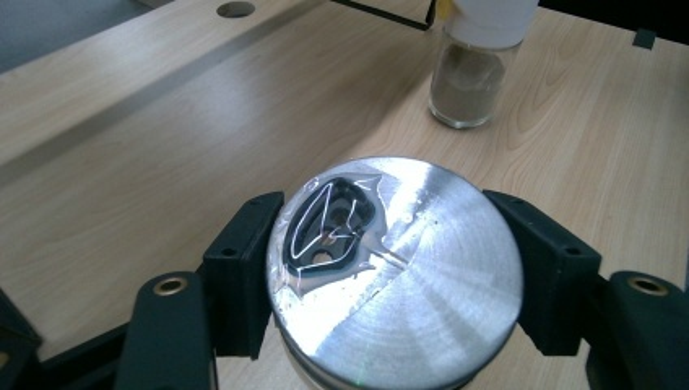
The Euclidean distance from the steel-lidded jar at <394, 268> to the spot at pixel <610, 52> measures 71.7 centimetres.
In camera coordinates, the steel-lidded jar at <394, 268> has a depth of 7.8 centimetres.
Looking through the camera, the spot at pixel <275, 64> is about 55.9 centimetres away.
